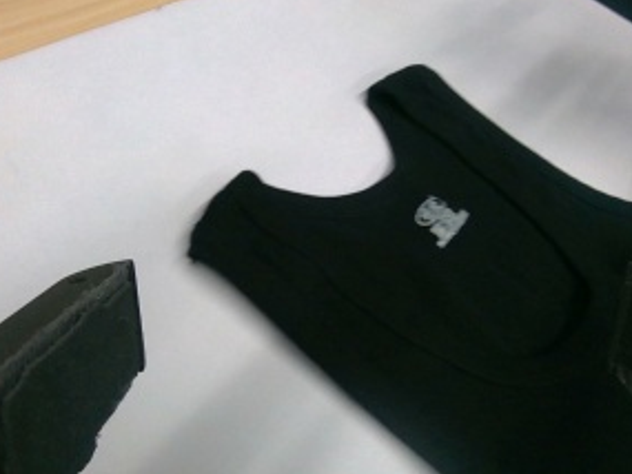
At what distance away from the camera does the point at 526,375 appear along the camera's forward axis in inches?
8.43

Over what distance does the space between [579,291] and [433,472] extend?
5.27 inches

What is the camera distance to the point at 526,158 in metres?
0.305

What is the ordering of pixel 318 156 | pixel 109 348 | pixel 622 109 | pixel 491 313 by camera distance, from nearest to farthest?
1. pixel 109 348
2. pixel 491 313
3. pixel 318 156
4. pixel 622 109

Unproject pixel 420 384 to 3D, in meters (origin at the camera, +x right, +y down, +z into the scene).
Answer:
(0.044, 0.062, 0.200)

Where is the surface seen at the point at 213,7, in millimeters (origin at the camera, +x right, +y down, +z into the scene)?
(-68, -153, 324)

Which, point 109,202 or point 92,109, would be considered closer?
point 109,202

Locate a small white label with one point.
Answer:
(442, 218)

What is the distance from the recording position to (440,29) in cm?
38.1

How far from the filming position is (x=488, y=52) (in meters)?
0.380

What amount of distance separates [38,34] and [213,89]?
12.1 centimetres

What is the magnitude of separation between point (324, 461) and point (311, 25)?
0.285m

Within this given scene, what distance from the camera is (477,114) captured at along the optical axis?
0.319 meters

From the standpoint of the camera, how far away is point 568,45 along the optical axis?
1.378ft

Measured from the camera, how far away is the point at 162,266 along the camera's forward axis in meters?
0.207

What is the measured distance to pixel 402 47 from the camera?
13.83 inches

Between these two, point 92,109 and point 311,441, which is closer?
point 311,441

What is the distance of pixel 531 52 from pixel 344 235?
278 mm
